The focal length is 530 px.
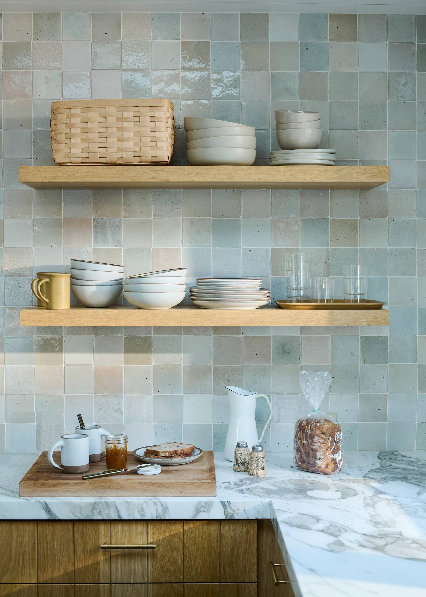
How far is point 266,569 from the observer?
1508 millimetres

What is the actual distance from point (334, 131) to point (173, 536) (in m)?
1.52

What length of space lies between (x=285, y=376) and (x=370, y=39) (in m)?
1.32

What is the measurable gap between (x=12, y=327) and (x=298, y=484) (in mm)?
1187

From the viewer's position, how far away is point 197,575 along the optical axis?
1.57 metres

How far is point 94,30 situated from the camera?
198cm

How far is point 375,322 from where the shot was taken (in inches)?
68.6

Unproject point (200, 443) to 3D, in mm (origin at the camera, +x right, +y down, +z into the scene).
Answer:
(-49, 556, 2027)

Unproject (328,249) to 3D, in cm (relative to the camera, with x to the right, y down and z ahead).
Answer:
(44, -19, 203)

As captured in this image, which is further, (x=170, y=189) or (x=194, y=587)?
(x=170, y=189)

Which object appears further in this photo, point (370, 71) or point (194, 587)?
point (370, 71)

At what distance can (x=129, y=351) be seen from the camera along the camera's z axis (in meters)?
2.02

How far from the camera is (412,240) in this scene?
2.03 meters

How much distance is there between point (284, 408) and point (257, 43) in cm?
138

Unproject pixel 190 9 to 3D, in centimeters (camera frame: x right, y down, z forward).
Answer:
(-8, -106, 195)

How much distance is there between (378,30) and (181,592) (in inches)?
81.1

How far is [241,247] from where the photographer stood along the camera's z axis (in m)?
2.02

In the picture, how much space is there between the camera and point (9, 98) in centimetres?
199

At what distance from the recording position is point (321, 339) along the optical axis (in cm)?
204

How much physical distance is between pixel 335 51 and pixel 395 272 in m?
0.87

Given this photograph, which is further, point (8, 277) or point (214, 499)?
point (8, 277)
